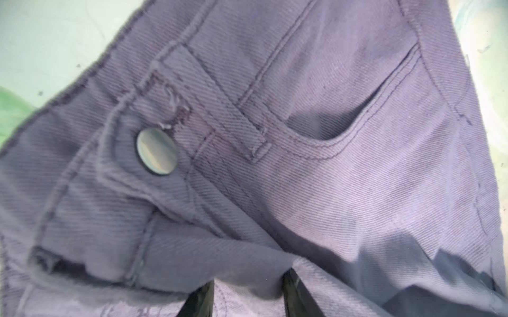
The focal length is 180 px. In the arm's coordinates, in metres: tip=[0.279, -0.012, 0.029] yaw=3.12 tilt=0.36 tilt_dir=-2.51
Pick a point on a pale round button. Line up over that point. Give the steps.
Pale round button: at (157, 150)
Going straight down, the gripper lands at: (246, 274)
Error right in the picture ≈ -0.037 m
Error up in the picture ≈ 0.062 m
Picture right, in the arm's axes = (cos(yaw), sin(yaw)) = (cos(3.12), sin(3.12)) = (-1.000, 0.022)
Picture up, in the arm's axes = (-sin(yaw), cos(yaw)) = (-0.022, -1.000)
Move = error right × picture right + error up × picture up = -0.037 × (-1.000, 0.022) + 0.062 × (-0.022, -1.000) = (0.036, -0.063) m
Target = tip + move = (0.279, -0.012) + (0.036, -0.063) = (0.315, -0.075) m
Distance to move = √(0.036² + (-0.063)²) = 0.073 m
Lined up before moving (within 0.02 m)? 0.073 ≥ 0.02, so no
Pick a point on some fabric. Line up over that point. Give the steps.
Fabric: at (332, 177)
Going straight down, the gripper lands at: (246, 274)
Error right in the picture ≈ 0.054 m
Error up in the picture ≈ 0.043 m
Picture right, in the arm's axes = (cos(yaw), sin(yaw)) = (cos(3.12), sin(3.12)) = (-1.000, 0.022)
Picture up, in the arm's axes = (-sin(yaw), cos(yaw)) = (-0.022, -1.000)
Move = error right × picture right + error up × picture up = 0.054 × (-1.000, 0.022) + 0.043 × (-0.022, -1.000) = (-0.055, -0.042) m
Target = tip + move = (0.279, -0.012) + (-0.055, -0.042) = (0.224, -0.054) m
Distance to move = √((-0.055)² + (-0.042)²) = 0.069 m
Lined up before moving (within 0.02 m)? 0.069 ≥ 0.02, so no
